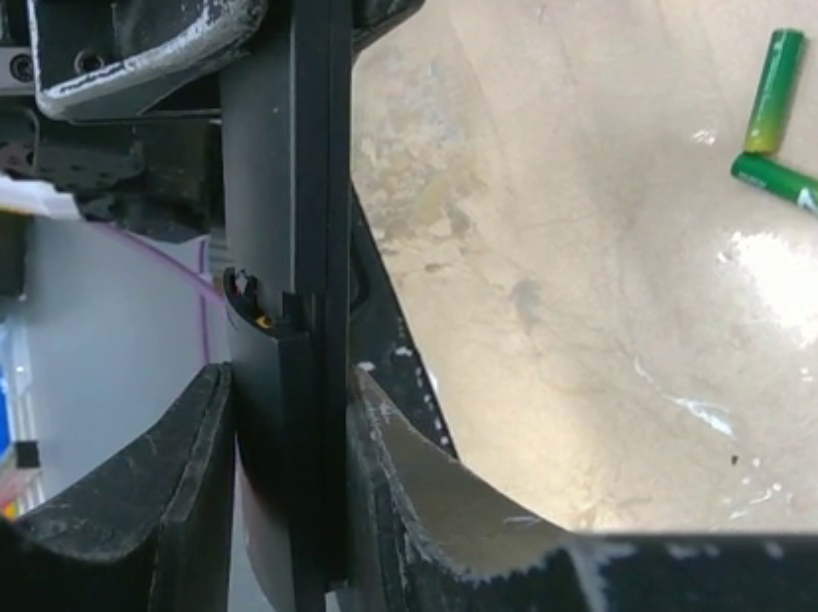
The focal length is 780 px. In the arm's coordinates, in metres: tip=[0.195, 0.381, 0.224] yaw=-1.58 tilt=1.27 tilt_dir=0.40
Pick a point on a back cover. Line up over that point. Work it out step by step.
Back cover: at (279, 451)
Going straight down, the gripper lands at: (750, 402)
Error right in the picture ≈ 0.021 m (measured parallel to the ground, though from here the point appears left of the landing spot)
Error up in the picture ≈ -0.013 m
Picture right, in the arm's axes = (cos(yaw), sin(yaw)) = (cos(-1.58), sin(-1.58)) = (-0.009, -1.000)
Picture up, in the arm's axes = (-sin(yaw), cos(yaw)) = (1.000, -0.009)
Move = error right × picture right + error up × picture up = 0.021 × (-0.009, -1.000) + (-0.013) × (1.000, -0.009) = (-0.013, -0.021) m
Goal = tip + move = (0.195, 0.381) + (-0.013, -0.021) = (0.182, 0.360) m
Distance to move = √((-0.013)² + (-0.021)²) = 0.025 m
Lined up already (within 0.02 m)? 0.025 ≥ 0.02, so no
